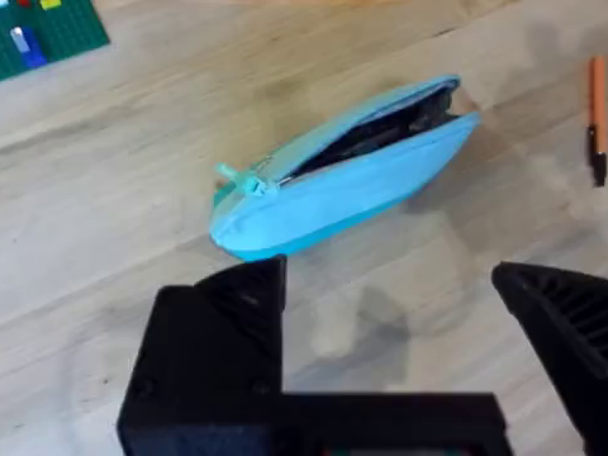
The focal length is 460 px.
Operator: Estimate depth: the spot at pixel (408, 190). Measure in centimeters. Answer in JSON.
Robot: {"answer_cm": 38.9}
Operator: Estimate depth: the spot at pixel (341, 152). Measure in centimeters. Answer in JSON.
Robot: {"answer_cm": 34.4}
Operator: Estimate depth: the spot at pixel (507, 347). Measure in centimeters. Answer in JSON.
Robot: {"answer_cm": 41.8}
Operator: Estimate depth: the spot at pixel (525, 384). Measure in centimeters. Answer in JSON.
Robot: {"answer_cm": 41.4}
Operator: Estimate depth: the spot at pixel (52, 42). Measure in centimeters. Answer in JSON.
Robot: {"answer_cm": 39.5}
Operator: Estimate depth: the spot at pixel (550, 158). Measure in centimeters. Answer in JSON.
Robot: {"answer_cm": 46.9}
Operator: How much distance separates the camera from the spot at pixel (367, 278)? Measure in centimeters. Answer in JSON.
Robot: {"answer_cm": 40.8}
